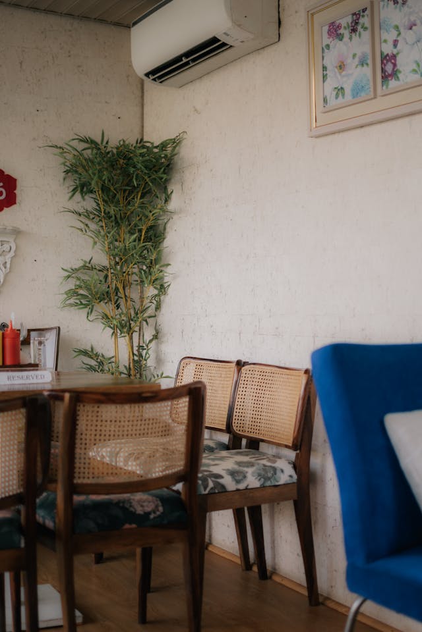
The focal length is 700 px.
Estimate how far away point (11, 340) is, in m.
3.137
